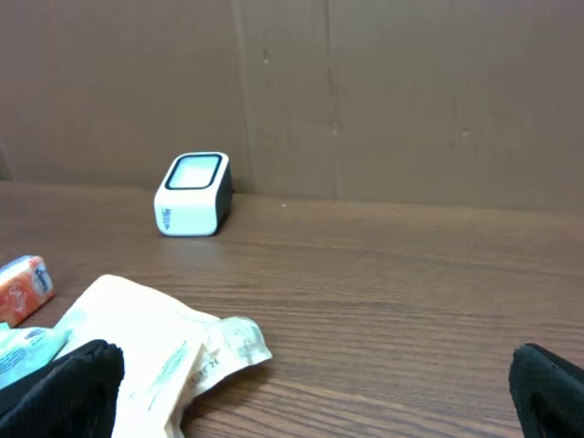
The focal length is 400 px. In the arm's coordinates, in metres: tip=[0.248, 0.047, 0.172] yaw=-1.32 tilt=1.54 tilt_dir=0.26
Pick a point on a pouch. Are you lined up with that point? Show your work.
Pouch: at (145, 336)
Where the gripper would land if lowered straight down: below the picture
Error right in the picture ≈ -0.159 m
Error up in the picture ≈ 0.179 m
Picture right, in the arm's axes = (cos(yaw), sin(yaw)) = (cos(-1.32), sin(-1.32)) = (0.248, -0.969)
Picture up, in the arm's axes = (-sin(yaw), cos(yaw)) = (0.969, 0.248)
Move = error right * picture right + error up * picture up = -0.159 * (0.248, -0.969) + 0.179 * (0.969, 0.248) = (0.134, 0.198) m
New position = tip + move = (0.248, 0.047) + (0.134, 0.198) = (0.382, 0.245) m
Length of the move = sqrt(0.134^2 + 0.198^2) = 0.239 m
Lined up (within 0.02 m)? 0.239 >= 0.02, so no
